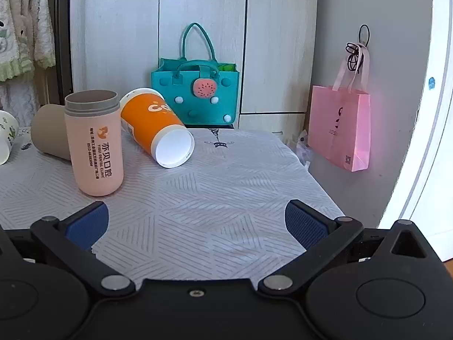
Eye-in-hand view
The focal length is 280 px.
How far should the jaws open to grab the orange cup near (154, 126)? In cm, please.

~6.8 centimetres.

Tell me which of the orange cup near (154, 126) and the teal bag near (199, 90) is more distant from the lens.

The teal bag.

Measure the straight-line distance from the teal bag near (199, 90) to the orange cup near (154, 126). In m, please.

~0.553 metres.

